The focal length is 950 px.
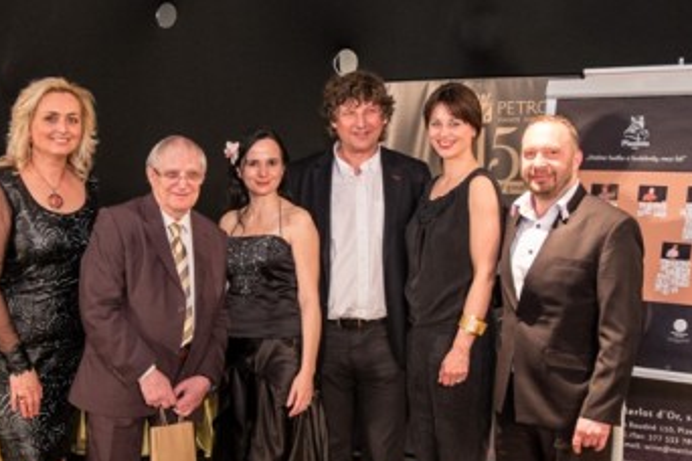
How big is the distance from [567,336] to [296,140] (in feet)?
9.46

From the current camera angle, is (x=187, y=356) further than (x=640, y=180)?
No

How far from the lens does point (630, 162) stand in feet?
12.4

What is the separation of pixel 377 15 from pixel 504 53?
0.71 meters

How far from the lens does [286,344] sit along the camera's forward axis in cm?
281

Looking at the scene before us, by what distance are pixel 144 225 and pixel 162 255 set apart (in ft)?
0.32

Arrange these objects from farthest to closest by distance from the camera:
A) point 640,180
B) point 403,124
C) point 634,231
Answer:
1. point 403,124
2. point 640,180
3. point 634,231

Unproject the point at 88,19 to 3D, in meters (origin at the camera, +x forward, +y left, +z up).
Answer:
(5.84, 1.58, 1.29)

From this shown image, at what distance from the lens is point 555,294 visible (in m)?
2.47

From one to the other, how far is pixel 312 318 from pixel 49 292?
75 centimetres

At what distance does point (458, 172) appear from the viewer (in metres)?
2.82

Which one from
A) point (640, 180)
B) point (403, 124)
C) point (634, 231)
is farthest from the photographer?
point (403, 124)

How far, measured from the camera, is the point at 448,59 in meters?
4.77

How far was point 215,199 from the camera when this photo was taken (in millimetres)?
5465

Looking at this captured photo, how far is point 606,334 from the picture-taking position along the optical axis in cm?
241

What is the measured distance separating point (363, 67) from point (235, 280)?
2386 millimetres

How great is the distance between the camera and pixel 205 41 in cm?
538

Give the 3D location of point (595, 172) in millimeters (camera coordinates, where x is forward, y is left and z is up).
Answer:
(3848, -1005, 231)

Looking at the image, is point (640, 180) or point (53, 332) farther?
point (640, 180)

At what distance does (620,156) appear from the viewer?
12.5 feet

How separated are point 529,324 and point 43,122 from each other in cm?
142

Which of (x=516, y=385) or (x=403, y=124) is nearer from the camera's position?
(x=516, y=385)

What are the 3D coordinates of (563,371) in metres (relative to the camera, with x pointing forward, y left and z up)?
(2.48, -0.57, -0.37)
